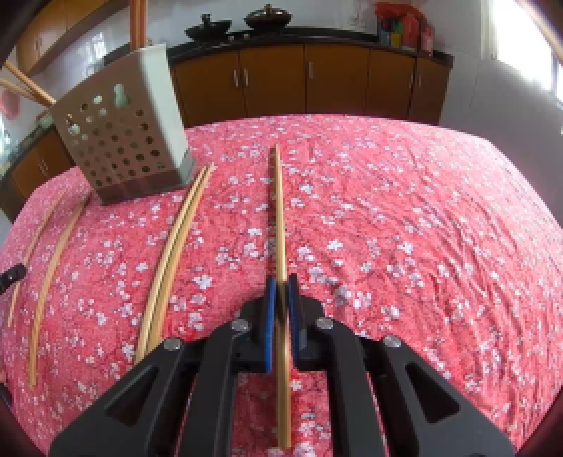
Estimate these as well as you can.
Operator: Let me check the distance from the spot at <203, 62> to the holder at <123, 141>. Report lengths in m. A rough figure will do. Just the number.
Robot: 1.15
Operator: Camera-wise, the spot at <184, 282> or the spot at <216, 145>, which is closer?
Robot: spot at <184, 282>
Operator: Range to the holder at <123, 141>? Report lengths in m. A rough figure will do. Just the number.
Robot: 0.15
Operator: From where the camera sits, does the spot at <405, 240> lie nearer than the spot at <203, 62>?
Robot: Yes.
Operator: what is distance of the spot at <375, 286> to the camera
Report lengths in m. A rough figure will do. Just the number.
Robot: 0.12
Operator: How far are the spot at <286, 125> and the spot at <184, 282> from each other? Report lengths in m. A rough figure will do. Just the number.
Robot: 0.24
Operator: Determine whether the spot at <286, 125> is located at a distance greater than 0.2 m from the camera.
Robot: Yes.
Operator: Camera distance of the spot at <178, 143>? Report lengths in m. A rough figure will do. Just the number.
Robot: 0.18
